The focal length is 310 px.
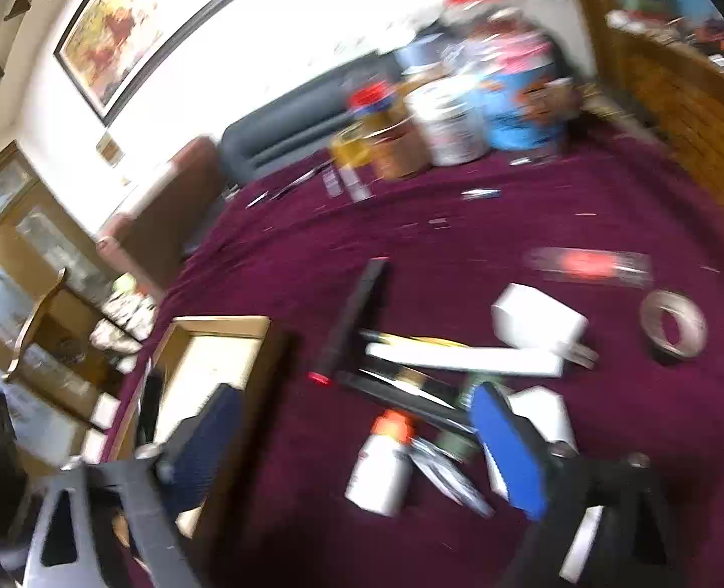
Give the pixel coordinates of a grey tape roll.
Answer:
(675, 332)

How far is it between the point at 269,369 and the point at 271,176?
1.818ft

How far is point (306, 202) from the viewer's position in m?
0.50

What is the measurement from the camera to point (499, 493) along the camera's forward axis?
5.78 inches

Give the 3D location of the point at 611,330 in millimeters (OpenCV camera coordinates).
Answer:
(184, 26, 171)

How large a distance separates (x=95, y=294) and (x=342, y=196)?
3.35 m

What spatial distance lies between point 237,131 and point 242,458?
1683mm

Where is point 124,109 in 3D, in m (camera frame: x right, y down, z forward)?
(-1.676, -1.332, 1.408)

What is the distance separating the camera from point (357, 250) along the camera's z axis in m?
0.36

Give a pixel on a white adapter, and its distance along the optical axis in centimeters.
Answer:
[539, 322], 16.6 centimeters

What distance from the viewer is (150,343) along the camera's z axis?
17.94 inches

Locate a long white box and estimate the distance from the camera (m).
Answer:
(466, 359), 0.193 m

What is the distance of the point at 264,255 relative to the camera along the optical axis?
45.3 cm

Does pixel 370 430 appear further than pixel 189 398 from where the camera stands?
No

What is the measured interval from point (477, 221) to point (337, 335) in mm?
184

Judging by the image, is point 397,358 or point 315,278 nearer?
point 397,358

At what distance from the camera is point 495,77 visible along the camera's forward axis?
252 millimetres

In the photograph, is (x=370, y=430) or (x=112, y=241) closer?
(x=370, y=430)

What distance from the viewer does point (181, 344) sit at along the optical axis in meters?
0.39

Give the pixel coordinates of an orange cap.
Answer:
[394,426]

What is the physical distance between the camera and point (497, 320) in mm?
225
